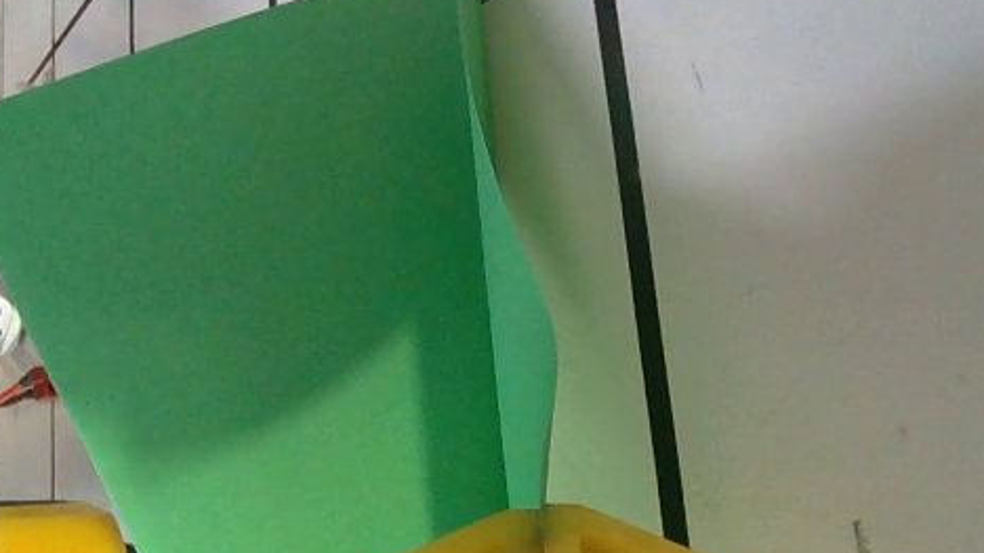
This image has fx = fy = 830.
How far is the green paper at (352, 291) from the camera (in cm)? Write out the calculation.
Real size ≈ 6.1 cm
Edge pixels: (63, 394), (515, 234)
Size in pixels = √((515 - 63)² + (394 - 234)²) = 479 px
Depth = focal length × real size / size in pixels = 830 × 6.1 / 479 = 10.6 cm
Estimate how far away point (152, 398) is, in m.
0.105
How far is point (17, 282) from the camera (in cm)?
10.1
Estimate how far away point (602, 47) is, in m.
0.120
